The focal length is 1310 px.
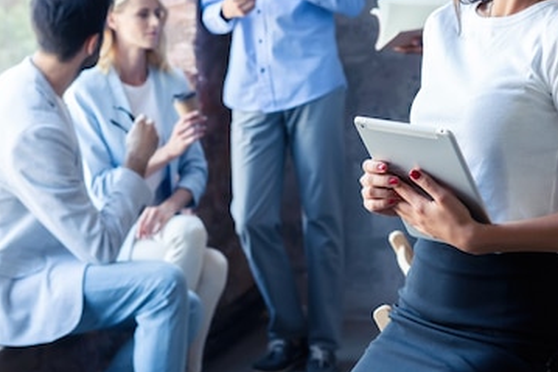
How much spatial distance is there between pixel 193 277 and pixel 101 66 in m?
0.72

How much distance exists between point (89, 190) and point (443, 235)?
87.6 inches

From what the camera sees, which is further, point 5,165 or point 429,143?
point 5,165

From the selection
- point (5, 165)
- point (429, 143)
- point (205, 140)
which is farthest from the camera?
point (205, 140)

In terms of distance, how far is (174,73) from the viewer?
169 inches

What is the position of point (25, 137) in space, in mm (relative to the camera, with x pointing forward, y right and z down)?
(3405, -653, -125)

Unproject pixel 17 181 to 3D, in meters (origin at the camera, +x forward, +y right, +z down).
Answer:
(3.43, -0.68, -0.01)

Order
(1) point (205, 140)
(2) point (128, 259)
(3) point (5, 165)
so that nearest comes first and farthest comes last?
(3) point (5, 165), (2) point (128, 259), (1) point (205, 140)

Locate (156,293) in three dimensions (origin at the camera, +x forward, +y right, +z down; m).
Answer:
(3.58, -0.33, 0.29)

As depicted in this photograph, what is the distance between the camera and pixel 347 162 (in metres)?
5.33

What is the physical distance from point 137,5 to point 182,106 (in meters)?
0.37

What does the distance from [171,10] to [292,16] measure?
46 cm

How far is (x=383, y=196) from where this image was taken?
2016mm

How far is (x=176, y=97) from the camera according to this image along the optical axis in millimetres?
3959

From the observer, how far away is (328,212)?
464 cm

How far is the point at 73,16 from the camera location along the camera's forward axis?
3523mm

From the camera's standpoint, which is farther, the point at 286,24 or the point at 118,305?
the point at 286,24

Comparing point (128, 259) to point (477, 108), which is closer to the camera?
point (477, 108)

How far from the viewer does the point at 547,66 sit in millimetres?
1926

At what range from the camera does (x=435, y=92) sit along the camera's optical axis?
2.09 metres

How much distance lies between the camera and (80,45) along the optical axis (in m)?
3.56

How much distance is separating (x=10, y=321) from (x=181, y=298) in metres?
0.46

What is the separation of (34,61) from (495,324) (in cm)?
199
